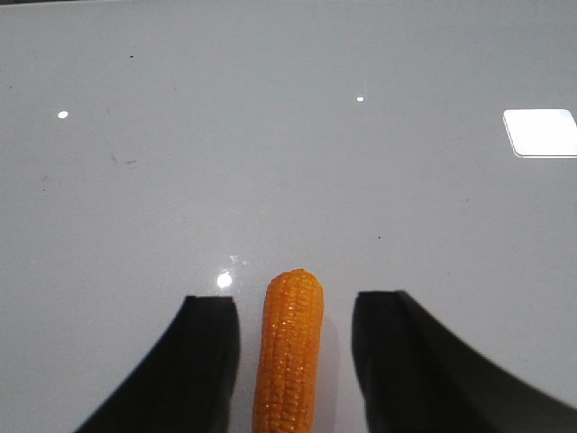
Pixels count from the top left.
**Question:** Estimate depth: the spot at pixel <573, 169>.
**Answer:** 43.5 cm

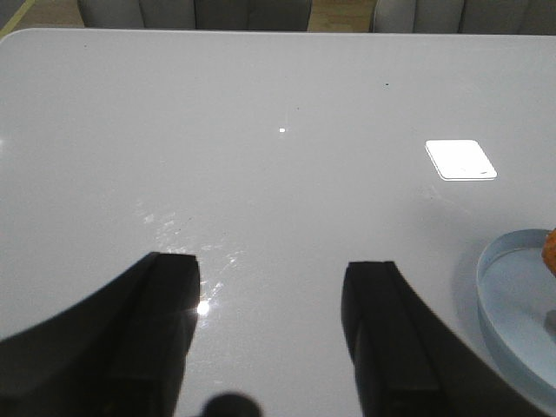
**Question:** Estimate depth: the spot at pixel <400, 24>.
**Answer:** 95.4 cm

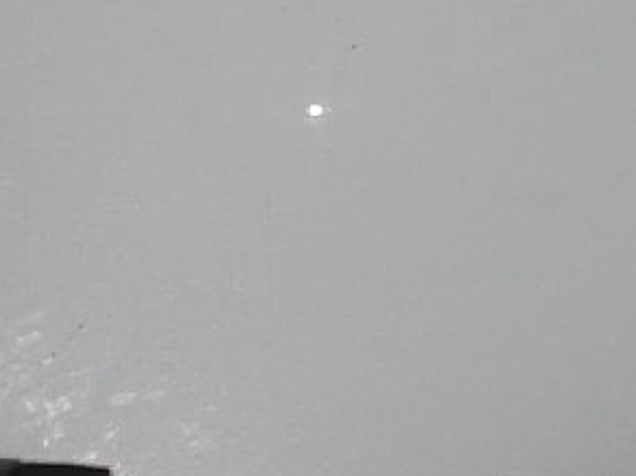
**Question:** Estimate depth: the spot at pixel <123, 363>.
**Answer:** 44.9 cm

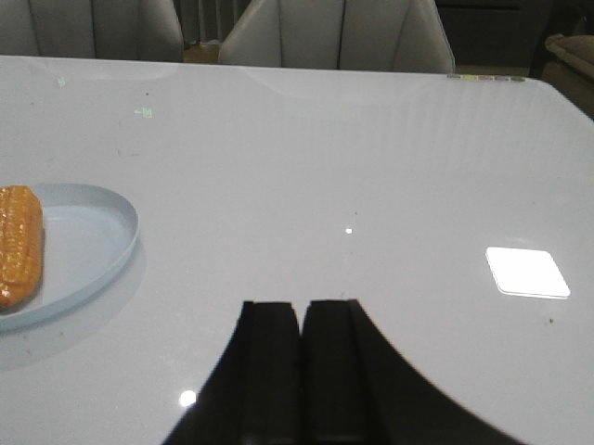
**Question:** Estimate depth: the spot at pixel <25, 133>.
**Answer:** 59.8 cm

